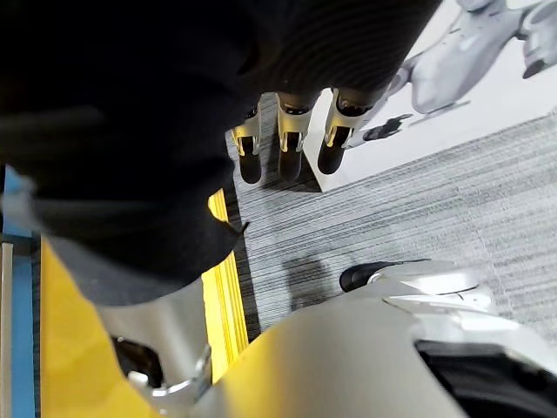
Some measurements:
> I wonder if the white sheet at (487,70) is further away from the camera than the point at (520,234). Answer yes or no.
No
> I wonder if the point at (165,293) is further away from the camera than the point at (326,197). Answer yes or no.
No
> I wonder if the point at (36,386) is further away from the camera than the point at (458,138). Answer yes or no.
Yes
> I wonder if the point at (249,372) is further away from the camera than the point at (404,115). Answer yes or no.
No
